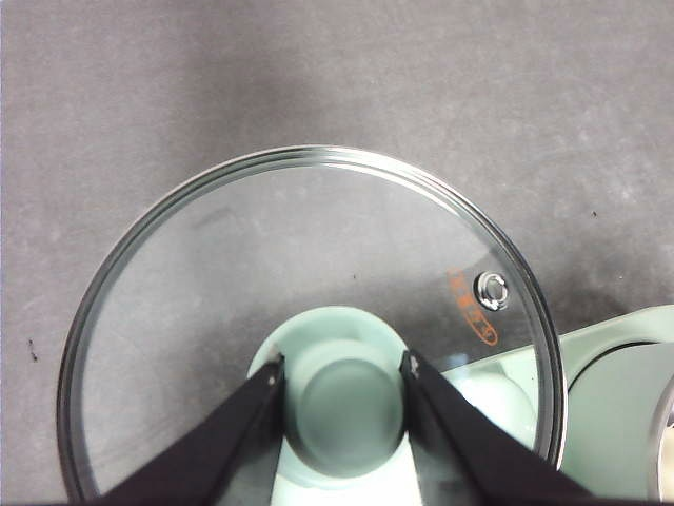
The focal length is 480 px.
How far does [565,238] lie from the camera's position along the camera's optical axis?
41.4 centimetres

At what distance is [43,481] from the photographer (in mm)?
319

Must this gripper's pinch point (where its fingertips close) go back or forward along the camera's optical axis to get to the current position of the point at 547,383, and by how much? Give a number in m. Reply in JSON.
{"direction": "forward", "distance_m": 0.035}

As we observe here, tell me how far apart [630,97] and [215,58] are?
38.4 centimetres

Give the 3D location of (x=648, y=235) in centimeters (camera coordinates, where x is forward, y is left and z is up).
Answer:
(42.6, -26.9, 1.6)

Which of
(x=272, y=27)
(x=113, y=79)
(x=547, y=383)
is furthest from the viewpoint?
(x=272, y=27)

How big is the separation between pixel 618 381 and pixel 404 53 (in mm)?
314

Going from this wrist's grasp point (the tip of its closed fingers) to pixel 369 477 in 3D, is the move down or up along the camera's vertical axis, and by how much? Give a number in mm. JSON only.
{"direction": "down", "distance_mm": 23}

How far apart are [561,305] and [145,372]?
32.8 centimetres

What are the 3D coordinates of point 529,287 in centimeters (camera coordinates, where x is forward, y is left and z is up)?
(16.2, -6.2, -1.1)

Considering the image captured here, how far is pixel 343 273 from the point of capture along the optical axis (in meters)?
0.363

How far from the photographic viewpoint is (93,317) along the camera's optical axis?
142 millimetres

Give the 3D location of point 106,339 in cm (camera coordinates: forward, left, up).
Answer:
(32.8, 16.3, -5.9)

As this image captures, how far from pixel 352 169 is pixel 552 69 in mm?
376

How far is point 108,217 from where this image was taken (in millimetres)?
362

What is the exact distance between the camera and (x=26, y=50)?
0.381 metres

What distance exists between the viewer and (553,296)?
0.401 m

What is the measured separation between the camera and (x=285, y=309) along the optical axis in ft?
1.161

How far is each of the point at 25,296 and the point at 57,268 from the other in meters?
0.028

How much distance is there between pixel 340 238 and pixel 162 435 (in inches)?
7.28

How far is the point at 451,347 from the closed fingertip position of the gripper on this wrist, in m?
0.246

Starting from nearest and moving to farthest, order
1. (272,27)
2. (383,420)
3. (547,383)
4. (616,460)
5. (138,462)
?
1. (383,420)
2. (547,383)
3. (616,460)
4. (138,462)
5. (272,27)

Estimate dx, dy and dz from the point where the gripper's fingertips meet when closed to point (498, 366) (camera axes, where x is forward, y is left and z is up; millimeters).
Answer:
(156, -88, -36)

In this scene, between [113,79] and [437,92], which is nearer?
[113,79]

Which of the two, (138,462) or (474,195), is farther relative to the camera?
(474,195)

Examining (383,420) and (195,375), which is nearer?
(383,420)

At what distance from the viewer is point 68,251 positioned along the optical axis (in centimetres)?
35.3
